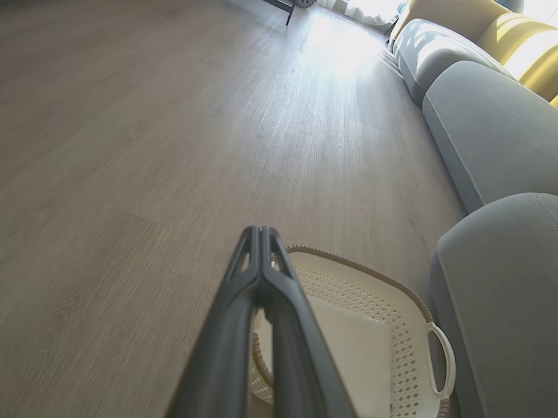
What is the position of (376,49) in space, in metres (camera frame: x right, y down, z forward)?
(0.906, -1.489, 2.605)

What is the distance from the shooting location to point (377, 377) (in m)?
0.488

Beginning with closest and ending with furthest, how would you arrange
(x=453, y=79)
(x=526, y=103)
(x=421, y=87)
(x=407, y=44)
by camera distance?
(x=526, y=103) → (x=453, y=79) → (x=421, y=87) → (x=407, y=44)

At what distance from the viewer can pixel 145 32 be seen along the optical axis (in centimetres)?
122.2

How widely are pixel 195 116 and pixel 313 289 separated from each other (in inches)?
26.68

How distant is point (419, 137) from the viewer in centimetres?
144.1

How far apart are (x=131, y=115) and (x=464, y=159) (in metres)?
1.187

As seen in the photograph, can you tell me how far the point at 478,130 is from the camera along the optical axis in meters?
1.080

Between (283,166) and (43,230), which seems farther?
(283,166)

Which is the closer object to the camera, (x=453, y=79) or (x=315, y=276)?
(x=315, y=276)

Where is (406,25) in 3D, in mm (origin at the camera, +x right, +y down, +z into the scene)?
(1091, -1572, 2386)

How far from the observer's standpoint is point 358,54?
2235 mm

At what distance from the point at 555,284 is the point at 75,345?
72.3 centimetres

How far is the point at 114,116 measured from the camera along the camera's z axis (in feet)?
2.548

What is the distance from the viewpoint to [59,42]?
942mm

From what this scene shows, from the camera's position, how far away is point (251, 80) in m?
1.236

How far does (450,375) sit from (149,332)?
0.455 meters

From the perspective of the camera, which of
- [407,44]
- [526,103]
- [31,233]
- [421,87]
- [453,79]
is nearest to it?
[31,233]

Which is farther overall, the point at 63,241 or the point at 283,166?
the point at 283,166

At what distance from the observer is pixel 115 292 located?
47.5 centimetres

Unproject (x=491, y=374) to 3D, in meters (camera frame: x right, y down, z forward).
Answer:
(0.338, 0.264, 0.456)

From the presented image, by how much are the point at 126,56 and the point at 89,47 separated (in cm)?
12.9

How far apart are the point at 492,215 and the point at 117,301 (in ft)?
2.372
